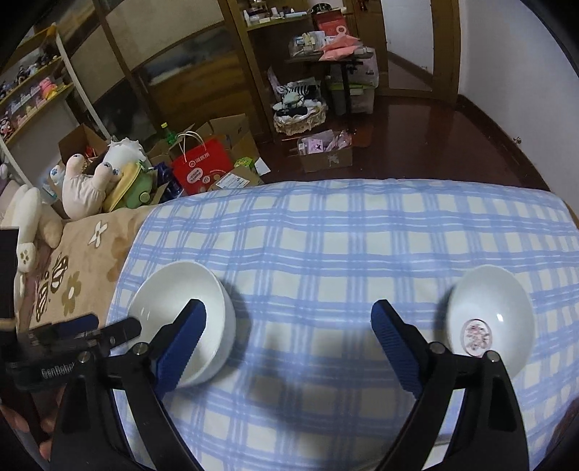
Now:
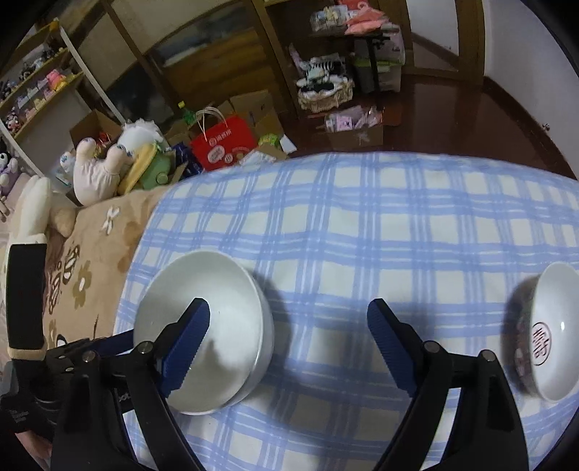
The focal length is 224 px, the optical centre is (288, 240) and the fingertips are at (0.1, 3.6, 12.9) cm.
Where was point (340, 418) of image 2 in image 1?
[290, 396]
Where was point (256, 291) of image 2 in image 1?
[222, 294]
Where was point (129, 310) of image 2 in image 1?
[119, 313]
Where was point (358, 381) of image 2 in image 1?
[302, 363]
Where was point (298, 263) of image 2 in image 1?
[256, 272]
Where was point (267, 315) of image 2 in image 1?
[230, 312]
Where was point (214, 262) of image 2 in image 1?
[191, 271]
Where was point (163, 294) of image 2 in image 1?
[148, 299]
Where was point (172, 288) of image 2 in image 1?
[156, 293]
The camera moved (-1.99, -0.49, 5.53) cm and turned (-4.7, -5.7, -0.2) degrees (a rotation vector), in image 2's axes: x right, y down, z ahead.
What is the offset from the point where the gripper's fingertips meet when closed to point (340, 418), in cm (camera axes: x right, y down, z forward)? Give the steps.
In image 1: (290, 396)
Lens distortion: too large to triangulate
Estimated depth ≈ 11.9 cm
Right of the camera ≈ 3.7 cm
Down from the camera ≈ 12.8 cm
From the fingertips = (right, down, depth) − fingertips = (3.7, 12.8, 11.9) − (0.1, 3.6, 12.9) = (3.6, 9.2, -1.0) cm
Between the fingers? no
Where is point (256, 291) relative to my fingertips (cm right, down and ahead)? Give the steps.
In image 1: (222, 294)
Lens distortion: too large to triangulate
Estimated depth ≈ 14.3 cm
Right of the camera ≈ -2.2 cm
Down from the camera ≈ 3.4 cm
From the fingertips = (right, down, depth) − fingertips = (-2.2, 3.4, 14.3) − (0.1, 3.6, 12.9) = (-2.3, -0.2, 1.4) cm
Between the fingers? maybe
